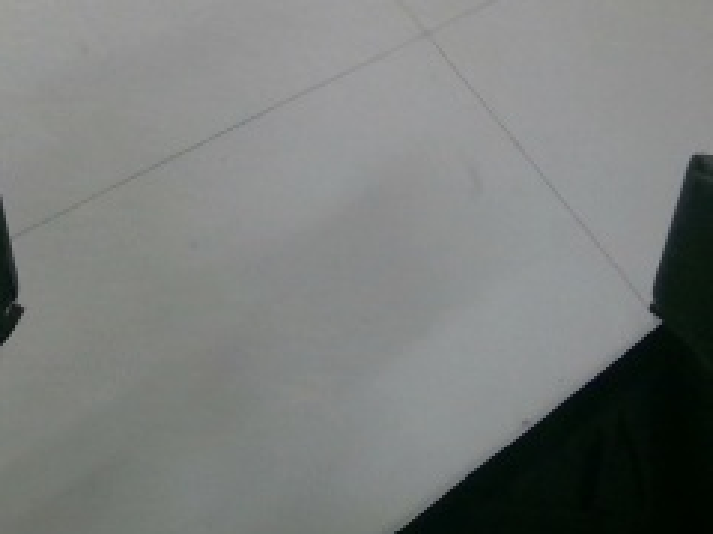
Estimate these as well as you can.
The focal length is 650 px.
Input: What depth would a depth sensor at the camera report for pixel (x=636, y=138)?
a. 6.9cm b. 20.6cm c. 11.9cm d. 35.5cm
Output: b. 20.6cm
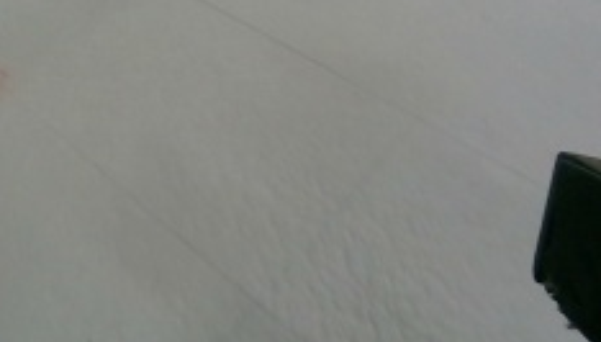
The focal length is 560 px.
Input: What depth would a depth sensor at the camera report for pixel (x=553, y=222)?
a. 1.0cm b. 4.4cm c. 2.1cm d. 9.3cm
Output: d. 9.3cm
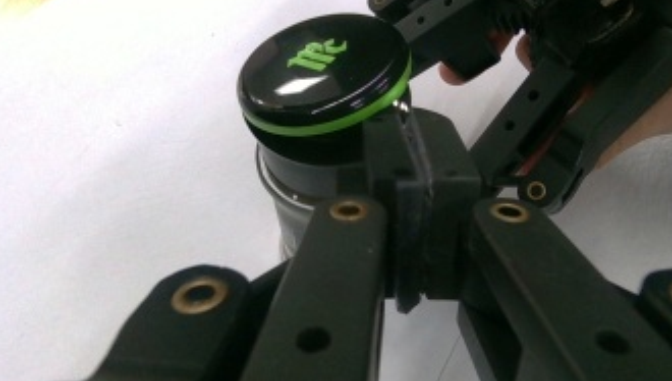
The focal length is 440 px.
Input: What depth would a depth sensor at the camera report for pixel (x=214, y=45)?
a. 26.0cm b. 18.2cm
Output: a. 26.0cm
